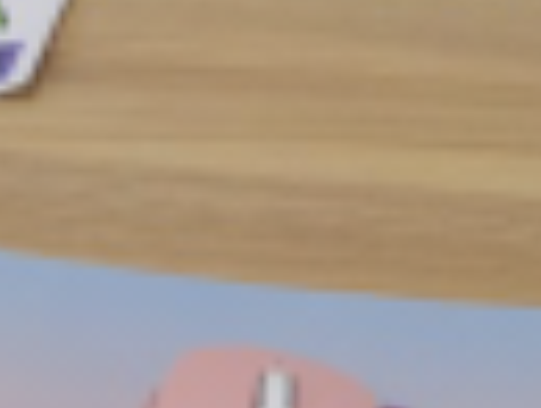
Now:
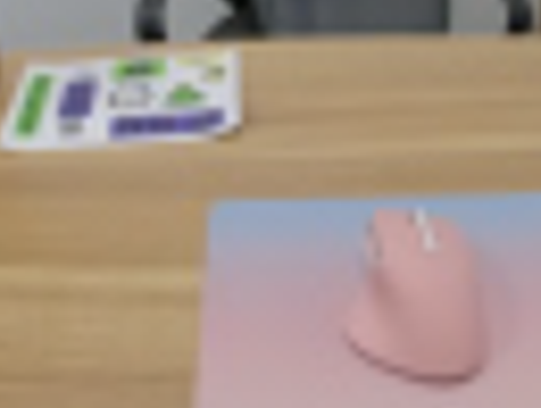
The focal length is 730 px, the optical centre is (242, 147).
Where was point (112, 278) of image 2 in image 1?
out of view
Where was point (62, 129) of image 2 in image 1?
out of view
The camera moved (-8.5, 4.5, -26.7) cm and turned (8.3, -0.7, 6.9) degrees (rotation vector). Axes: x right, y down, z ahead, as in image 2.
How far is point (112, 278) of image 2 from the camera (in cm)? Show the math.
In image 1: out of view, so can't triangulate
Estimated depth ≈ 45.0 cm
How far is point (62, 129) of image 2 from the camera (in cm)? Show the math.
In image 1: out of view, so can't triangulate
Estimated depth ≈ 59.0 cm
